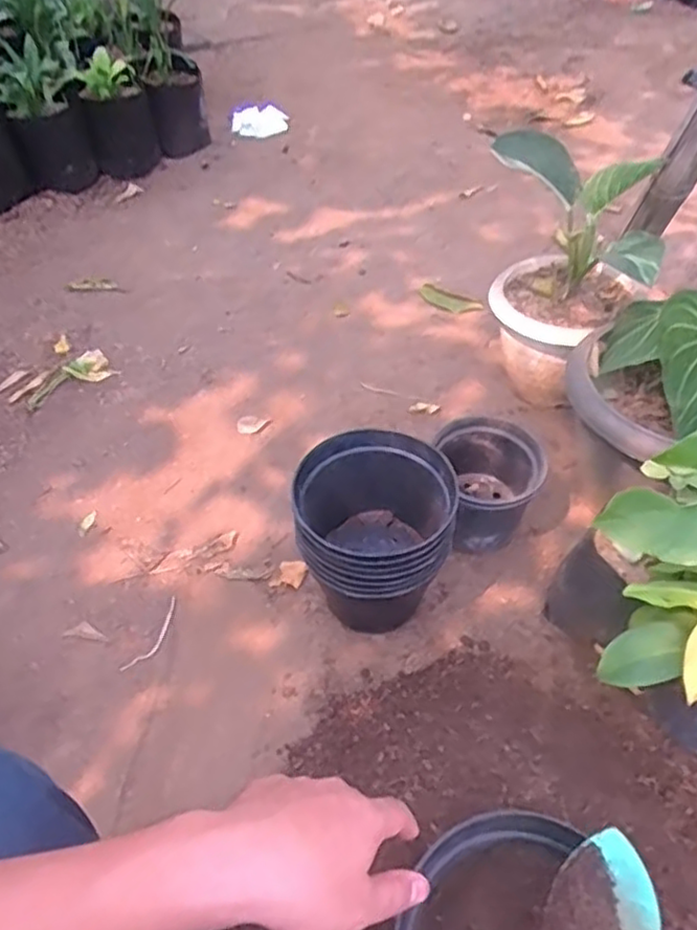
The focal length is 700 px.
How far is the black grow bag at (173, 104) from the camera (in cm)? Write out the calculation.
Edges: (171, 51), (196, 151)
Physical size: about 21.6 cm
Apparent size = sqrt((196 - 171)^2 + (151 - 51)^2) = 103 px
Distance = focal length * physical size / apparent size = 700 * 21.6 / 103 = 146.8 cm
